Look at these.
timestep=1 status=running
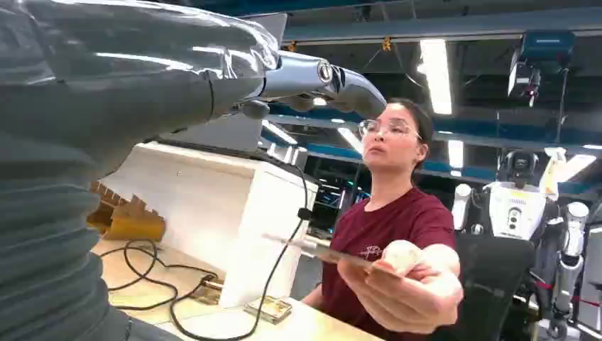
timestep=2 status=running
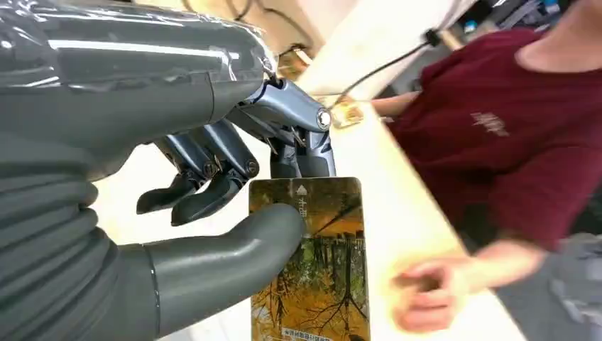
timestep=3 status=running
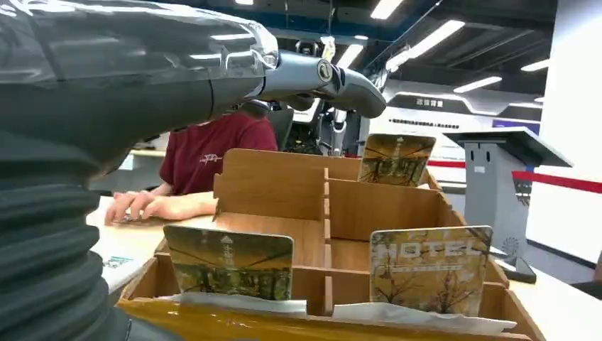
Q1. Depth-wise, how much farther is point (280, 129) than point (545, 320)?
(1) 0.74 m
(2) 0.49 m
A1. (1)

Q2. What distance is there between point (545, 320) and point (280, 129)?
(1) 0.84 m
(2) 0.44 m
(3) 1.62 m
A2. (1)

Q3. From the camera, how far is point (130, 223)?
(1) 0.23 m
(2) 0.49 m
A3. (2)

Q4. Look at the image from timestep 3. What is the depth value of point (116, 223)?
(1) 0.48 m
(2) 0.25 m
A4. (1)

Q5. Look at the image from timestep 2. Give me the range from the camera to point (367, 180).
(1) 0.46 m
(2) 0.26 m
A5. (1)

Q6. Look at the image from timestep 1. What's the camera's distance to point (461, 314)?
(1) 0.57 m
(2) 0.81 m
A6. (2)

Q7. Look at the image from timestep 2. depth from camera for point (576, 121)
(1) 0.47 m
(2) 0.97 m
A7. (1)

